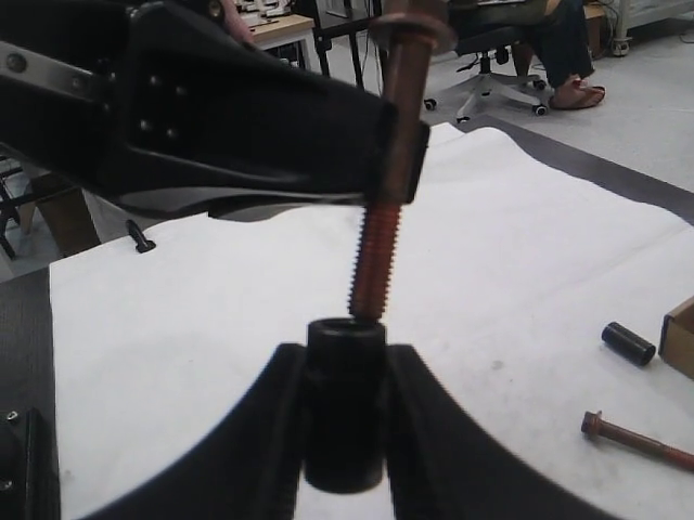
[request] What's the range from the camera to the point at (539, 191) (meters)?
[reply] 0.63 meters
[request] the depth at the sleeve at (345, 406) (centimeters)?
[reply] 11 centimeters
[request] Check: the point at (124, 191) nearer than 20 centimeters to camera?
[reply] Yep
